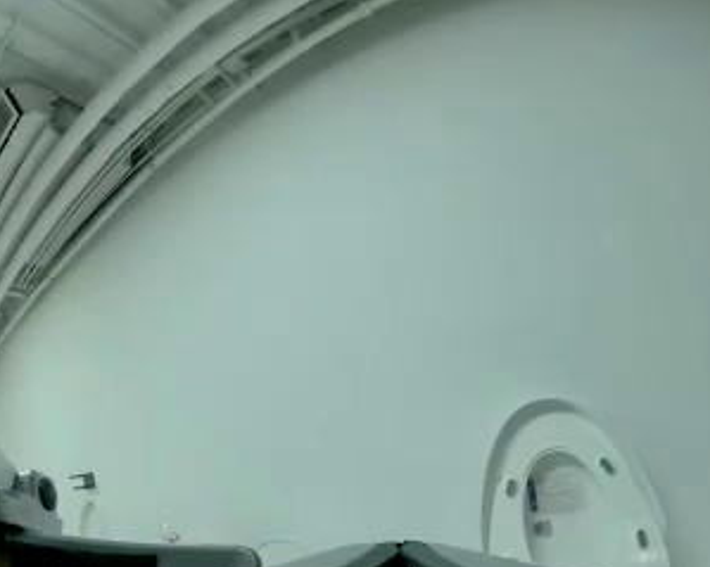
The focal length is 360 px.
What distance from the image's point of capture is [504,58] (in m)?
1.160

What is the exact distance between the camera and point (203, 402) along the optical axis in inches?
53.14

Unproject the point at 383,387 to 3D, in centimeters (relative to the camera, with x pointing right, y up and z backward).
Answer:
(8.2, -31.0, -102.8)

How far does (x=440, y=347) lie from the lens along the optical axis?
984 millimetres

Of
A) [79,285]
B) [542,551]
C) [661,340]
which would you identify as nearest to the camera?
[542,551]

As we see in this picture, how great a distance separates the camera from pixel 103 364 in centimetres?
179.7

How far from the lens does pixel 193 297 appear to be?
1.519 meters

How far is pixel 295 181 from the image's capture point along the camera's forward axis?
141.2 cm

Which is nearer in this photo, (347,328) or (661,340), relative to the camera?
(661,340)

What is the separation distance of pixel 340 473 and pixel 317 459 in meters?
0.097

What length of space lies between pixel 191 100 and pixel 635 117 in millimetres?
1829

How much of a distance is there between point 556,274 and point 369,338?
58.3 centimetres

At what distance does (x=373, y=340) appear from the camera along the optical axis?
108.4cm

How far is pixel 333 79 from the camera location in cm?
148.6

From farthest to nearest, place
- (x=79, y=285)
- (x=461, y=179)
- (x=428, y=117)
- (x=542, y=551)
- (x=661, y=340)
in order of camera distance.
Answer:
1. (x=79, y=285)
2. (x=428, y=117)
3. (x=461, y=179)
4. (x=661, y=340)
5. (x=542, y=551)

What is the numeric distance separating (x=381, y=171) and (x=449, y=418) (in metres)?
0.846

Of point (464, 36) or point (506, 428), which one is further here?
point (464, 36)

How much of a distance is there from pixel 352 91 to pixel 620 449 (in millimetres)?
1525

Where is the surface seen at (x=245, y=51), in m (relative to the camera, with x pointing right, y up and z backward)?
(-0.484, 1.026, -1.483)

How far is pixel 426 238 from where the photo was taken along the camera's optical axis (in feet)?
3.607

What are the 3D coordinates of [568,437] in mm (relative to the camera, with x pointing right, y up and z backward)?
(518, -358, -709)

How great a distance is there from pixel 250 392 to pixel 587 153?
1373 millimetres

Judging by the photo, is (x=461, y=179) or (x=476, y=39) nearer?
(x=461, y=179)
